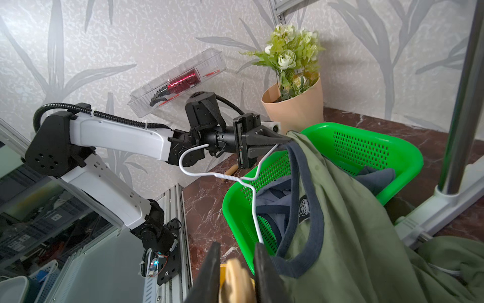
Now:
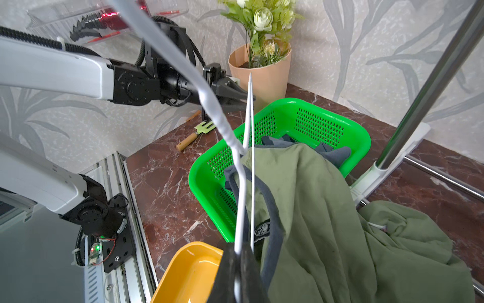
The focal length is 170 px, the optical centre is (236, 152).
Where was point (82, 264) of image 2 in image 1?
[144, 275]
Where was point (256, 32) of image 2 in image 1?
[282, 70]
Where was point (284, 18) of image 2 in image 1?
[307, 53]
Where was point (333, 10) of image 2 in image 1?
[362, 32]
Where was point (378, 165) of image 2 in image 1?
[441, 189]
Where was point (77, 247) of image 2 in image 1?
[143, 260]
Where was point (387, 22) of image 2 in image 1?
[429, 27]
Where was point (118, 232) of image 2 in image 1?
[170, 250]
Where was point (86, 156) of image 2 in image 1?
[157, 187]
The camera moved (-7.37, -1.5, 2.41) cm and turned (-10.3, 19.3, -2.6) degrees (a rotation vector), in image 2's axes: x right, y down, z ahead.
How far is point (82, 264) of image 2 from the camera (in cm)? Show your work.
In image 1: (144, 275)
Lens distortion: small, but non-square pixels can throw off triangulation
Depth ≈ 40.8 cm
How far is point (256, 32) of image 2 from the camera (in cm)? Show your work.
In image 1: (282, 70)
Lens distortion: small, but non-square pixels can throw off triangulation
Depth ≈ 47.3 cm
